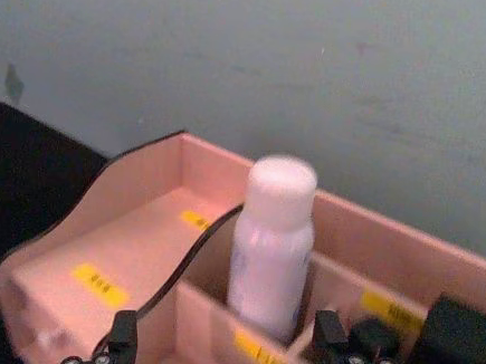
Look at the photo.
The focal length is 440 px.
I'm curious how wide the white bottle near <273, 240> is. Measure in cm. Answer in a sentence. The span of the white bottle near <273, 240> from edge to edge is 4.0 cm.
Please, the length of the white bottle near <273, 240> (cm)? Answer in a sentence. The object referred to as the white bottle near <273, 240> is roughly 9.9 cm long.
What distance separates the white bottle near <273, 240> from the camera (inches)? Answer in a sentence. In camera coordinates, the white bottle near <273, 240> has a depth of 9.0 in.
